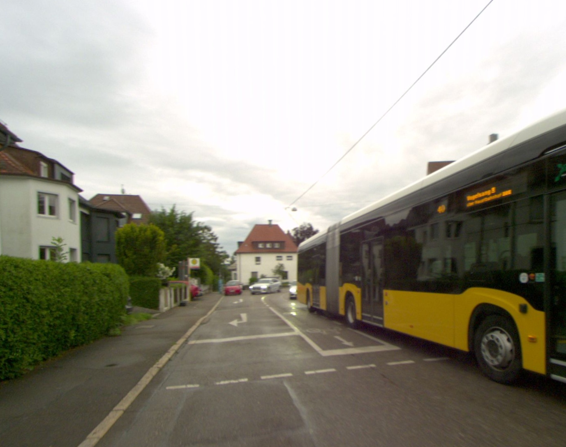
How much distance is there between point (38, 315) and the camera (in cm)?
703

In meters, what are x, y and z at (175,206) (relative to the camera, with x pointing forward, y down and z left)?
(43.93, -1.53, 11.43)

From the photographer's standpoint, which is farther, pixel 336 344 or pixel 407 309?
pixel 336 344

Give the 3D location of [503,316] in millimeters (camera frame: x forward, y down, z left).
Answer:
(4255, 1144, -2776)

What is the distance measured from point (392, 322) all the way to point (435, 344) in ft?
5.53

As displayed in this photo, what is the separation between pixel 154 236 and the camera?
2112 cm

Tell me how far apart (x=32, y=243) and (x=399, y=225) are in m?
22.1

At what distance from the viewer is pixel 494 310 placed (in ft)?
14.4

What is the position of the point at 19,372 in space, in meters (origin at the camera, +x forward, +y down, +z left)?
(6.56, 2.52, 4.34)

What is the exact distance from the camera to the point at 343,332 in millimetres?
10382

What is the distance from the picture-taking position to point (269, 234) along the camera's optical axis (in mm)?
74632

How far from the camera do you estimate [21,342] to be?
258 inches

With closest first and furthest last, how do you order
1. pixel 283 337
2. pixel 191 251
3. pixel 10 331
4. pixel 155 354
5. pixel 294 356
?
pixel 10 331
pixel 294 356
pixel 155 354
pixel 283 337
pixel 191 251

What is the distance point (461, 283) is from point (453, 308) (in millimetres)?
403

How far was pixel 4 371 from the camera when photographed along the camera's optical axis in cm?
628

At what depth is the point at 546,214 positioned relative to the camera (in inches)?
151

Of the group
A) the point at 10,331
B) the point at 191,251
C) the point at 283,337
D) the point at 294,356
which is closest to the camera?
the point at 10,331

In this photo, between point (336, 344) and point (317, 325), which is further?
point (317, 325)

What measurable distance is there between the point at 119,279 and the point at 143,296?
29.0 feet

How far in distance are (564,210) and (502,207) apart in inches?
34.5

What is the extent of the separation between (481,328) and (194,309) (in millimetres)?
19633

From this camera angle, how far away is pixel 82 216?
31.2 m

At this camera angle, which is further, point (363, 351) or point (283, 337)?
point (283, 337)
